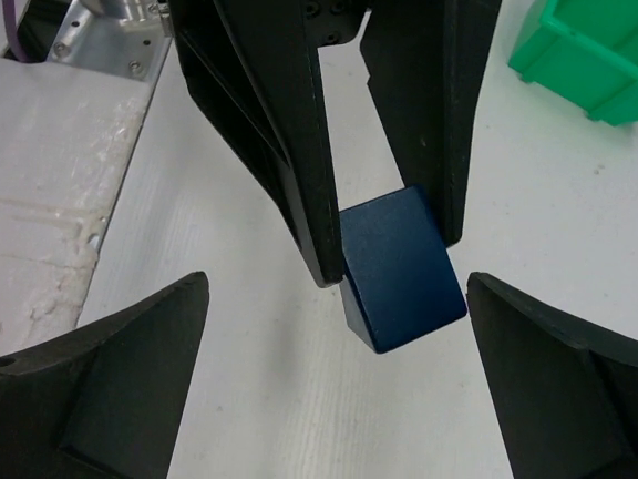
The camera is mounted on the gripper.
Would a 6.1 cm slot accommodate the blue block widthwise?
yes

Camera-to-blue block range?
approximately 12.5 cm

